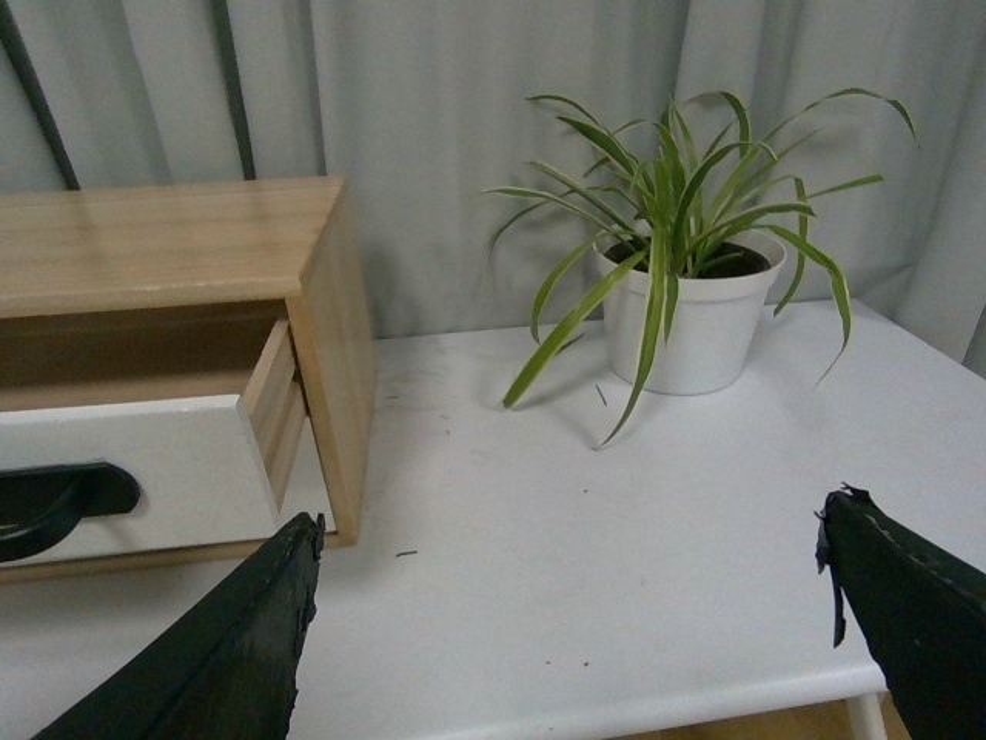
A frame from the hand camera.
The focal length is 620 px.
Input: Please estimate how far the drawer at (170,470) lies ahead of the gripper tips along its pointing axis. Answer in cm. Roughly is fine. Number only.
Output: 14
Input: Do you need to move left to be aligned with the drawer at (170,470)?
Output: yep
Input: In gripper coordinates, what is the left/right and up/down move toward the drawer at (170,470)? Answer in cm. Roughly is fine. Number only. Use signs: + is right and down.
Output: -15, 10
